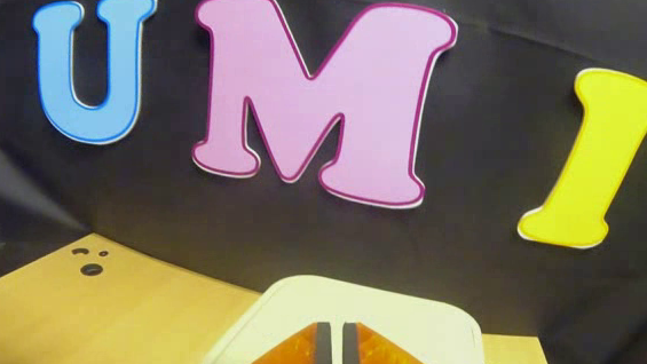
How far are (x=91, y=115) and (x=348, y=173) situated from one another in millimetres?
473

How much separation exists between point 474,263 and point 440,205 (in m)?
0.133

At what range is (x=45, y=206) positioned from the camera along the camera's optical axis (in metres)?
0.761

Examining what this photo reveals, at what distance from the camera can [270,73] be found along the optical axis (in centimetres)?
45.9

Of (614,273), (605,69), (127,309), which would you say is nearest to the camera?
(605,69)

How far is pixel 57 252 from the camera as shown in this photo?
0.721 m

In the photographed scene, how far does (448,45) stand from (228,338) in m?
0.410

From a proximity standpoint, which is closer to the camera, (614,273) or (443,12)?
(443,12)

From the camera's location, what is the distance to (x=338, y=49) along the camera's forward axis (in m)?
0.425

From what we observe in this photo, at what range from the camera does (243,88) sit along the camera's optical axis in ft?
1.567

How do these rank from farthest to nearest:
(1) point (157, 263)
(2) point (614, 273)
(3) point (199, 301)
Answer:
1. (1) point (157, 263)
2. (3) point (199, 301)
3. (2) point (614, 273)

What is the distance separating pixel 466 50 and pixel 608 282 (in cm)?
49.1

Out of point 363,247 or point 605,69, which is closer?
point 605,69

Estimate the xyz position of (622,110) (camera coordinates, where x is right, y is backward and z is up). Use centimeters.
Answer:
(37.9, -34.4, 10.0)

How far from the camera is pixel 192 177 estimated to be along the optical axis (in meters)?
0.579

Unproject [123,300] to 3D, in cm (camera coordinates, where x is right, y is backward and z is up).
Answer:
(-39.9, -61.9, -26.9)

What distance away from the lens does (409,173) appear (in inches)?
18.52

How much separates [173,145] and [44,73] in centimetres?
35.2

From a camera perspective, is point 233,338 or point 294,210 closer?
point 233,338

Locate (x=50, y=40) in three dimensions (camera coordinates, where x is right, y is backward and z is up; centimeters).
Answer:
(-51.6, -49.7, 29.4)

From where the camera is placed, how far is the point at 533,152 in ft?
1.361

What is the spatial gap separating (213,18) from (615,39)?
0.538 metres

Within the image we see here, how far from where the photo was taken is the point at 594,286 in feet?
1.552
